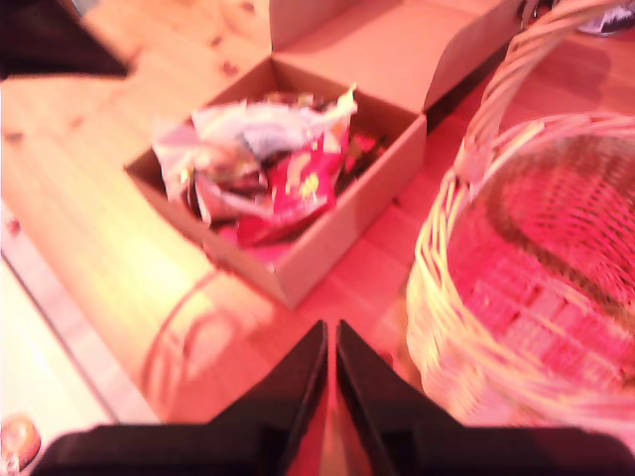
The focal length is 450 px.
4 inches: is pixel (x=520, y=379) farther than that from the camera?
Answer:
Yep.
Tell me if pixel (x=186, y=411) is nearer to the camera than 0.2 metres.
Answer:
Nope.
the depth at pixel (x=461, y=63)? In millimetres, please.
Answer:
406
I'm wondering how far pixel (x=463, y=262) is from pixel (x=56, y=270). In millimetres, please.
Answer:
380
